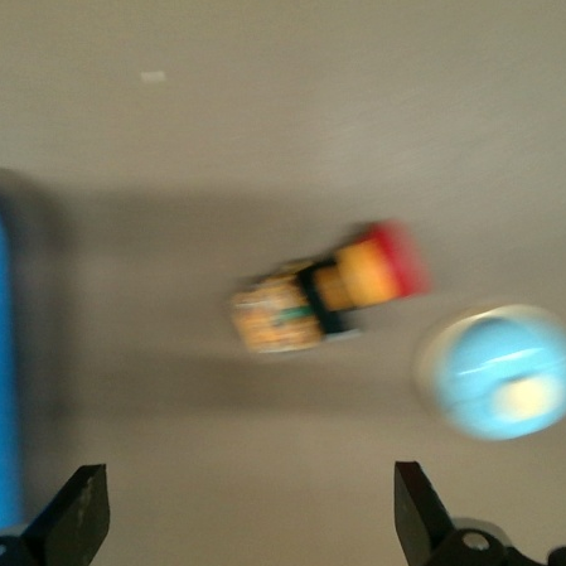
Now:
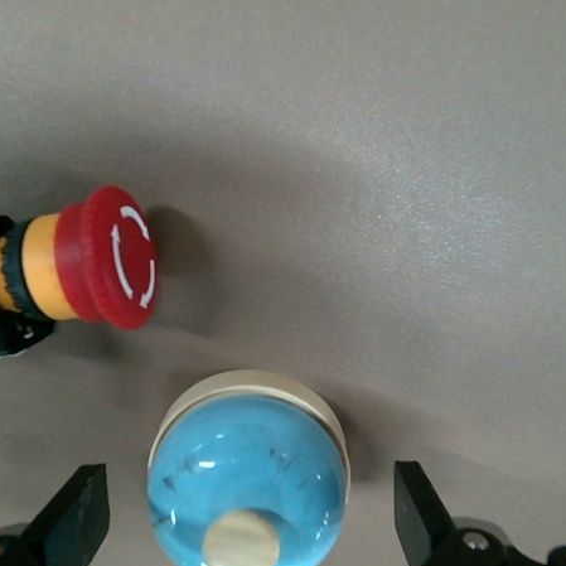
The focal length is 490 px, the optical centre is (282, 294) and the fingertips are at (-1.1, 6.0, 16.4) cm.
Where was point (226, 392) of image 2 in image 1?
[472, 320]
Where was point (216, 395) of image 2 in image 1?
[466, 323]
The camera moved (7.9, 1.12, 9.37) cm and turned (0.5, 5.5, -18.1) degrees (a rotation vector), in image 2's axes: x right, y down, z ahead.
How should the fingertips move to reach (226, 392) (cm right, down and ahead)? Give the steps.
In image 1: (472, 320)
Lens distortion: small
Corrected for the turn = (472, 320) rotated by (-0.5, -5.5, 18.1) degrees = (403, 372)
Parallax in x = 403 - 226 = 177 px
Pixels from centre = 403 - 282 = 121 px
Depth = (focal length * move right - pixels from centre * move ahead) / parallax = (490 * 7.9 - 121 * 9.37) / 177 = (3871 - 1133.77) / 177 = 2737.23 / 177 = 15.5 cm
Right of the camera = (x - centre x) * depth / focal length = (226 - 282) * 15.5 / 490 = -1.8 cm
Down from the camera = (y - centre y) * depth / focal length = (392 - 294) * 15.5 / 490 = 3.1 cm
From the fingertips = (right, down, depth) - fingertips = (-1.8, 3.1, 15.5) - (-1.1, 6.0, 16.4) = (-0.7, -2.9, -0.9) cm
Between the fingers? no
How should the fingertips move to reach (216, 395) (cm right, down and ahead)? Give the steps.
In image 1: (466, 323)
Lens distortion: small
Corrected for the turn = (466, 323) rotated by (-0.5, -5.5, 18.1) degrees = (397, 373)
Parallax in x = 397 - 216 = 181 px
Pixels from centre = 397 - 282 = 115 px
Depth = (focal length * move right - pixels from centre * move ahead) / parallax = (490 * 7.9 - 115 * 9.37) / 181 = (3871 - 1077.55) / 181 = 2793.45 / 181 = 15.4 cm
Right of the camera = (x - centre x) * depth / focal length = (216 - 282) * 15.4 / 490 = -2.1 cm
Down from the camera = (y - centre y) * depth / focal length = (395 - 294) * 15.4 / 490 = 3.2 cm
From the fingertips = (right, down, depth) - fingertips = (-2.1, 3.2, 15.4) - (-1.1, 6.0, 16.4) = (-1.0, -2.8, -1.0) cm
Between the fingers? no
